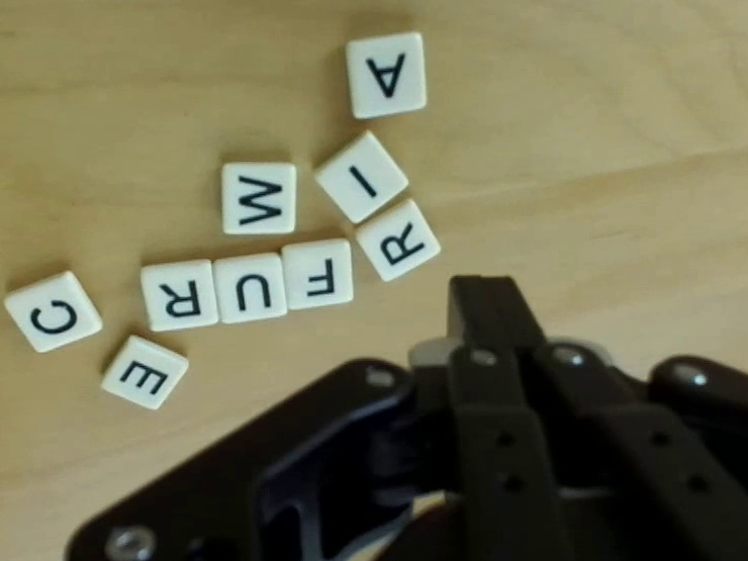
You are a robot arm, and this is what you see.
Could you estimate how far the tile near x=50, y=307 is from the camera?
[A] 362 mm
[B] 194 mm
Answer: B
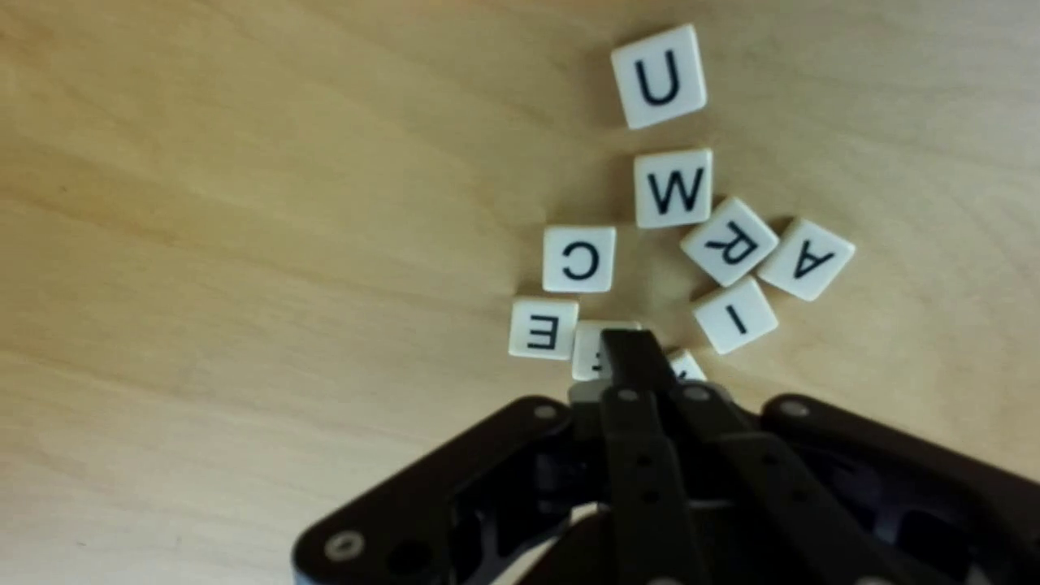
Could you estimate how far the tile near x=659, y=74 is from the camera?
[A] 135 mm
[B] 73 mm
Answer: A
